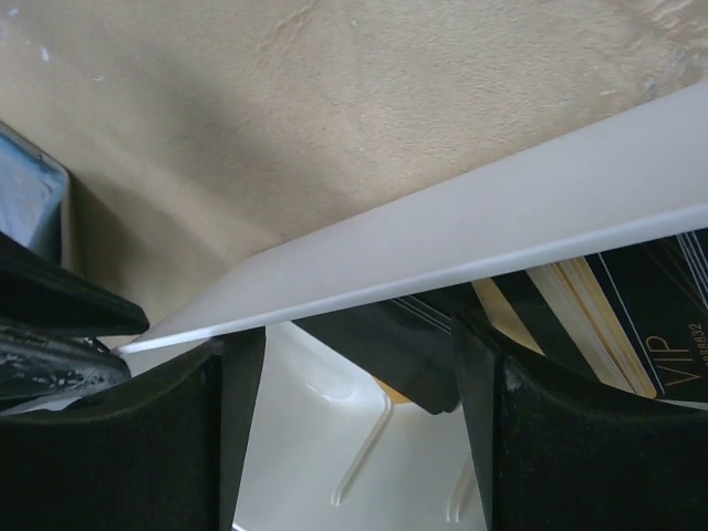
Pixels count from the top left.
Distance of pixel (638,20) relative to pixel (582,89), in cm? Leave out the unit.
1.9

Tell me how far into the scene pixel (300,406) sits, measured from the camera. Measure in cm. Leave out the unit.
21.8

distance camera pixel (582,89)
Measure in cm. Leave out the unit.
11.9

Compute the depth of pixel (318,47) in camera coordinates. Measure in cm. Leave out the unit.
14.8

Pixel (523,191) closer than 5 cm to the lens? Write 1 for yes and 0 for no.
0

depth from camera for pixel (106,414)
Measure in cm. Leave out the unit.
6.1

